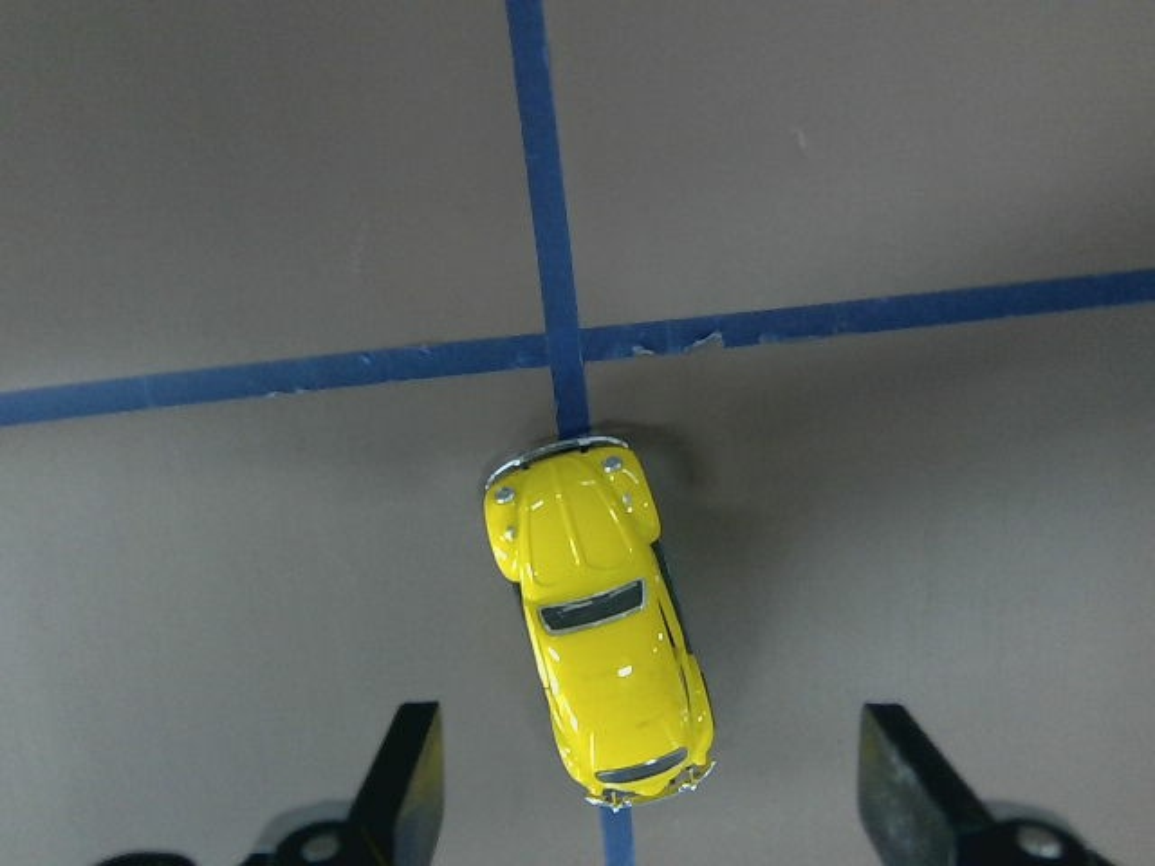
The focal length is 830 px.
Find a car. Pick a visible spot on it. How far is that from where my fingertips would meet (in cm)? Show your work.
Where the fingertips would meet: pixel (646, 735), depth ≈ 16.0 cm
Car: pixel (571, 513), depth ≈ 21.2 cm
Forward = object depth − fingertip depth = 21.2 − 16.0 = 5.2 cm
Right of the fingertips ≈ -1.5 cm
Down from the fingertips ≈ -3.8 cm
Total distance = √(forward² + right² + down²) = √(5.2² + (-1.5)² + (-3.8)²) = 6.6 cm
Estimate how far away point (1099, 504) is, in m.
0.26
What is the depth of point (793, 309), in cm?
24.1
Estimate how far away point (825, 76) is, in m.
0.23
